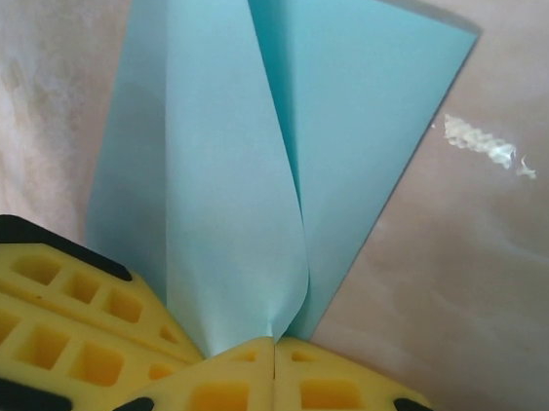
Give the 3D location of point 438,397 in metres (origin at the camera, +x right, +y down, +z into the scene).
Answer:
(0.030, 0.035, 0.069)

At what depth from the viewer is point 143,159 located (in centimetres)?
11.8

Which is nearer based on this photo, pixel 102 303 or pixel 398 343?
pixel 398 343

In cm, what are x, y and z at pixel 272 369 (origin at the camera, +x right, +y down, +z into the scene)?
(0.0, 3.2, 7.3)

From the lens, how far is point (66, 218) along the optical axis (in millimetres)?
159

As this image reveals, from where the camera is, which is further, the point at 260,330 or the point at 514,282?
the point at 260,330

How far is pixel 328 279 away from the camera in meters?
0.081

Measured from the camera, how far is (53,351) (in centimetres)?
8.3

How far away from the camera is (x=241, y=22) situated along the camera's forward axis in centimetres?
8.3

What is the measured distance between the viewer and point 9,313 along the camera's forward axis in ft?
0.264

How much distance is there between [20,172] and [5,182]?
0.082ft

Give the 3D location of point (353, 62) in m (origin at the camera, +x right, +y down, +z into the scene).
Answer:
(0.015, -0.027, 0.071)

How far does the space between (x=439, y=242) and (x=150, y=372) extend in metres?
0.071

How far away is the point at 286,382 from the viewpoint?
0.068 m

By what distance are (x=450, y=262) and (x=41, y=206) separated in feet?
0.576

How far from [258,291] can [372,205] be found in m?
0.035

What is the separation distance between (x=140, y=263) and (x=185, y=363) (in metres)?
0.041

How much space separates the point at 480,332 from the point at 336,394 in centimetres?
2.8

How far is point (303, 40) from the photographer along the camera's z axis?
76 millimetres

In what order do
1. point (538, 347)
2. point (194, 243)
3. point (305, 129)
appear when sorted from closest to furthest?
1. point (538, 347)
2. point (305, 129)
3. point (194, 243)

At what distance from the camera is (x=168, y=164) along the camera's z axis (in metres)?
0.107

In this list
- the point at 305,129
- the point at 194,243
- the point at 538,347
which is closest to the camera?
the point at 538,347

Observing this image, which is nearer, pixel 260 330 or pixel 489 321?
pixel 489 321
